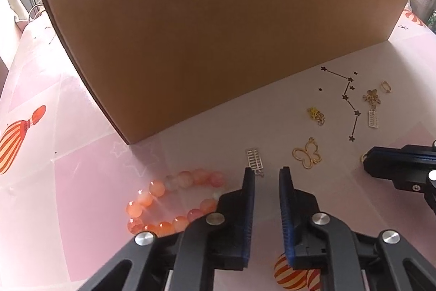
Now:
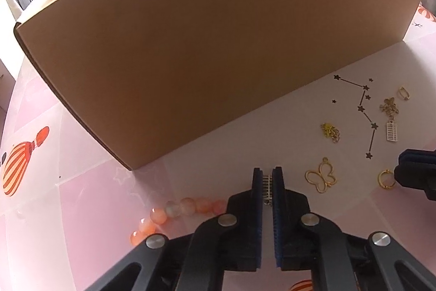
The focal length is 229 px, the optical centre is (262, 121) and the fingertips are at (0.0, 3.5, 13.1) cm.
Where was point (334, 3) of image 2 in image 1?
[325, 2]
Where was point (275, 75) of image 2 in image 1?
[268, 62]
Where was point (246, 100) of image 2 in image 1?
[241, 83]
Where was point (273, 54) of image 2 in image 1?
[268, 43]
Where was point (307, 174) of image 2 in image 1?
[294, 151]
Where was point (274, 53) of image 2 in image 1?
[269, 42]
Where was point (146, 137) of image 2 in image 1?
[147, 112]
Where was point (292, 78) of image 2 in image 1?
[283, 67]
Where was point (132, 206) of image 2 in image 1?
[128, 178]
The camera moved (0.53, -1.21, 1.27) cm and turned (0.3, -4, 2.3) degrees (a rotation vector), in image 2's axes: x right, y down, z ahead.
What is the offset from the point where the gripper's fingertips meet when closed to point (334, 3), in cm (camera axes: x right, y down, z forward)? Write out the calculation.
Match in image 1: (325, 2)
Lens distortion: too large to triangulate
Estimated depth ~ 11.2 cm
Right of the camera ~ 4.1 cm
Down from the camera ~ -6.7 cm
Offset = (right, down, depth) - fingertips = (4.1, -6.7, 11.2) - (0.0, 3.5, 13.1) = (4.1, -10.2, -1.9) cm
If I closed now, would that point be between the fingertips? no
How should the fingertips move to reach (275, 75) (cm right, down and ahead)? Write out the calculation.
Match in image 1: (268, 62)
Lens distortion: too large to triangulate
Estimated depth ~ 13.8 cm
Right of the camera = (x - centre x) * depth / focal length = (275 - 262) * 13.8 / 229 = 0.8 cm
Down from the camera = (y - centre y) * depth / focal length = (75 - 121) * 13.8 / 229 = -2.8 cm
Offset = (right, down, depth) - fingertips = (0.8, -2.8, 13.8) - (0.0, 3.5, 13.1) = (0.8, -6.3, 0.7) cm
If I closed now, would that point be between the fingertips? no
